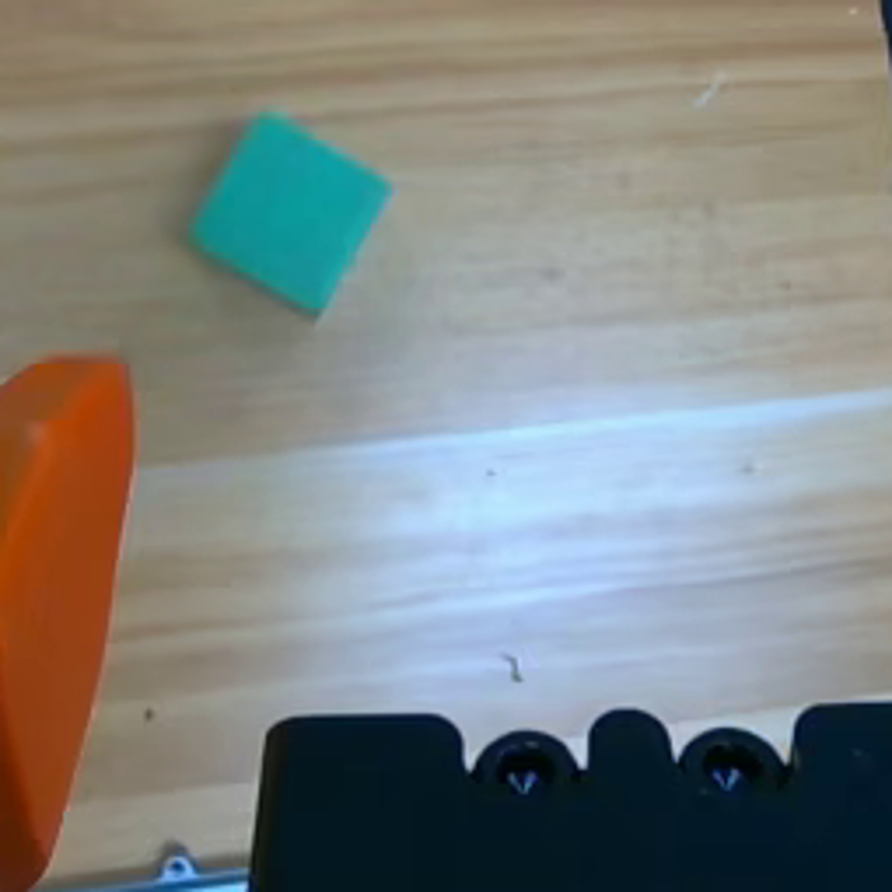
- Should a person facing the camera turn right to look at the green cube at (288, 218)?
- yes
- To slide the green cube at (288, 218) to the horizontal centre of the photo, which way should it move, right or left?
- right
